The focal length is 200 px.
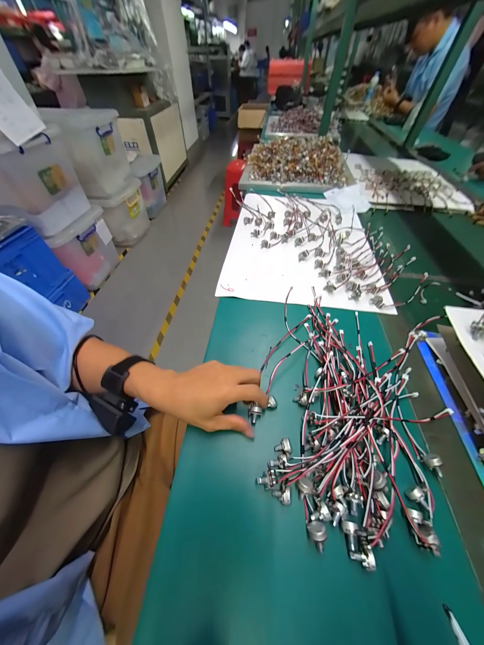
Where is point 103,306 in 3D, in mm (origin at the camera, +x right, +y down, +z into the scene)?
(-1097, -123, 1619)

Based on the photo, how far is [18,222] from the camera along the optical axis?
955 millimetres

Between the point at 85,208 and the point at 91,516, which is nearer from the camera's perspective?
the point at 91,516

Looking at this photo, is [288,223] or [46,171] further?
[46,171]

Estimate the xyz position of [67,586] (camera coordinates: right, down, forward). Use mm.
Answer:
(-197, 298, 231)

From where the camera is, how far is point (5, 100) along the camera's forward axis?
0.819 metres

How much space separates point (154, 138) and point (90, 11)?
0.693m

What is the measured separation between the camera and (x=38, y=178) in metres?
0.996

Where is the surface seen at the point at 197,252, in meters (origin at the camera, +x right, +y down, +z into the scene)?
(-0.387, -0.605, 1.754)

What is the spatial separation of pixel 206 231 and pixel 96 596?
2076mm

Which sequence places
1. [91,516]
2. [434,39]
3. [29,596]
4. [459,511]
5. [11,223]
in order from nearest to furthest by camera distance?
[29,596] < [459,511] < [91,516] < [11,223] < [434,39]

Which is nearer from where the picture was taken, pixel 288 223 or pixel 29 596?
pixel 29 596

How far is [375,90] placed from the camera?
1.617 metres

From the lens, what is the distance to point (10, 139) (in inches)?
33.52

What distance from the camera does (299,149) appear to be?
29.39 inches

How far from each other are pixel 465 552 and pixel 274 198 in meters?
0.824

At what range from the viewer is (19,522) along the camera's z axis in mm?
226

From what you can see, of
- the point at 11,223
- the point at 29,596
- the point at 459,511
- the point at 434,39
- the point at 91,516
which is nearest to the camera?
the point at 29,596

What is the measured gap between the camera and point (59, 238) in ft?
3.688

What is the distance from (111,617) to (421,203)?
46.07 inches

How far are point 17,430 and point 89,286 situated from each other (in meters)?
1.501

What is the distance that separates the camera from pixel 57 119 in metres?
1.194

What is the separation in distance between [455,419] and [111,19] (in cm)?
295.2
